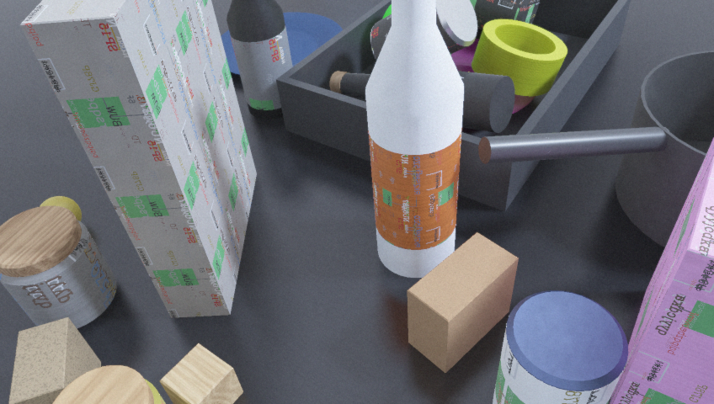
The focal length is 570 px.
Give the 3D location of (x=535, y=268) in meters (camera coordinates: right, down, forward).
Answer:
(0.169, 0.063, 0.537)

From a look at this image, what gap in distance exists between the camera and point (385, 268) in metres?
0.551

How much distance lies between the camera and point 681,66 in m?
0.580

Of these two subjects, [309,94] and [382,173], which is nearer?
[382,173]

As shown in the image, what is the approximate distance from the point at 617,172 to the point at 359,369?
1.173ft

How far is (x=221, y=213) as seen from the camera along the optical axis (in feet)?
1.696

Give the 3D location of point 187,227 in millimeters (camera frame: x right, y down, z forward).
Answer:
(-133, 20, 444)

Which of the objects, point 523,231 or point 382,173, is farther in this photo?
point 523,231

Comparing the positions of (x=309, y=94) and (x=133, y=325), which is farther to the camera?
(x=309, y=94)

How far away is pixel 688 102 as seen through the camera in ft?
2.014

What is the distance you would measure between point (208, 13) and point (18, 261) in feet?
0.873

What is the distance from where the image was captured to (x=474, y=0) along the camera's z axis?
30.14 inches

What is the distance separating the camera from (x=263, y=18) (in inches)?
26.08

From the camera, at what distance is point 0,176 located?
706 mm

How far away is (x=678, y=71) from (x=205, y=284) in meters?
0.515

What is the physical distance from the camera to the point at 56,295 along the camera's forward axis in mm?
487

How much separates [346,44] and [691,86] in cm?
41.0

